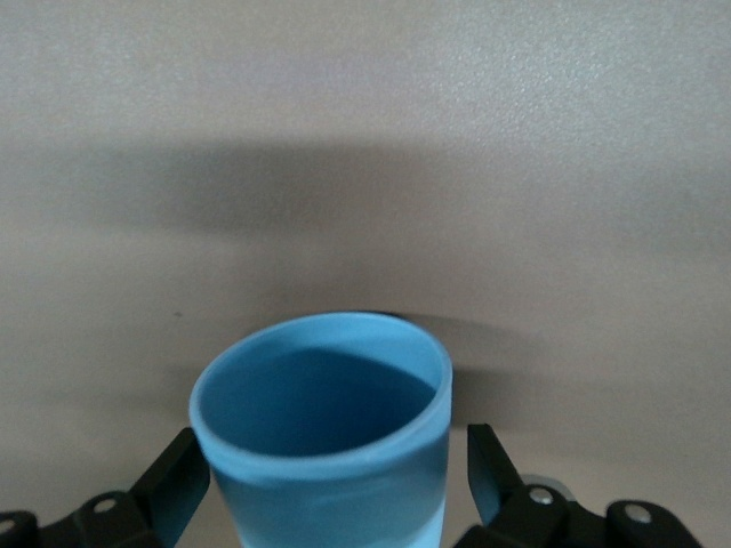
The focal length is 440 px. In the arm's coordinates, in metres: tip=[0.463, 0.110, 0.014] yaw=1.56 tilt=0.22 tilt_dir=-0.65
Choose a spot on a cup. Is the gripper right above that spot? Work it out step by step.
Cup: pixel (327, 440)
Going straight down, the gripper lands at: (345, 416)
Gap right in the image ≈ -0.007 m
Gap up in the image ≈ -0.010 m
Image right, in the arm's axes = (cos(yaw), sin(yaw)) = (cos(1.56), sin(1.56)) = (0.011, 1.000)
Image up, in the arm's axes = (-sin(yaw), cos(yaw)) = (-1.000, 0.011)
Move = gap right × image right + gap up × image up = -0.007 × (0.011, 1.000) + (-0.010) × (-1.000, 0.011) = (0.010, -0.007) m
New position = tip + move = (0.463, 0.110) + (0.010, -0.007) = (0.473, 0.103) m
Length of the move = √(0.010² + (-0.007)²) = 0.012 m
Lined up (within 0.02 m)? 0.012 < 0.02, so yes
